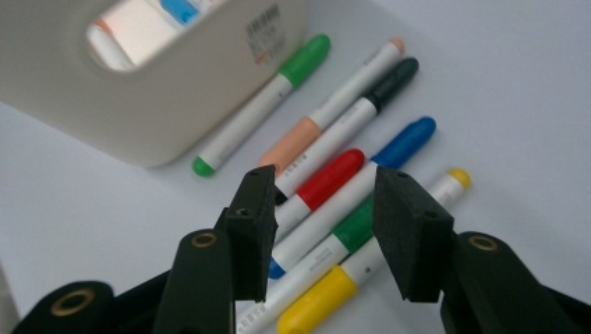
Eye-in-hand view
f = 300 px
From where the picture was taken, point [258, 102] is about 21.0 cm away.
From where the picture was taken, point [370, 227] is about 17.1 cm away.
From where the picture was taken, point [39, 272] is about 20.4 cm away.
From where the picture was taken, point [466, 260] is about 6.2 cm away.
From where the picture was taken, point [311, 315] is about 15.7 cm away.
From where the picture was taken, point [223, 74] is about 18.2 cm away.
